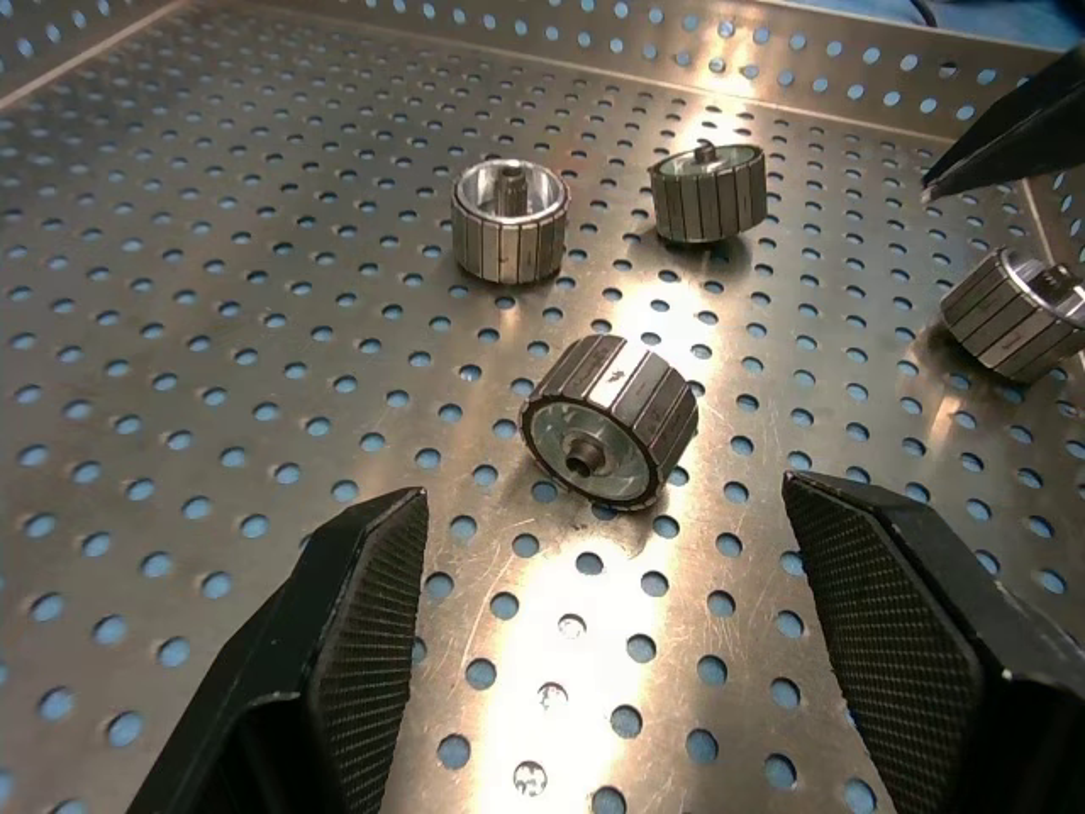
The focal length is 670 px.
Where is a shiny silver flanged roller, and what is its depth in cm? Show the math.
Location: (607, 423)
Endpoints: (542, 379), (678, 460)
Size in the image = √((678 - 542)² + (460 - 379)²) = 158 px
Physical size ≈ 3.6 cm
Distance from the camera = focal length × physical size / size in the image = 670 × 3.6 / 158 = 15.3 cm
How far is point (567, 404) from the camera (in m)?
0.153
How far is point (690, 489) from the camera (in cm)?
17.6
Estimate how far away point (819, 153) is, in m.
0.288
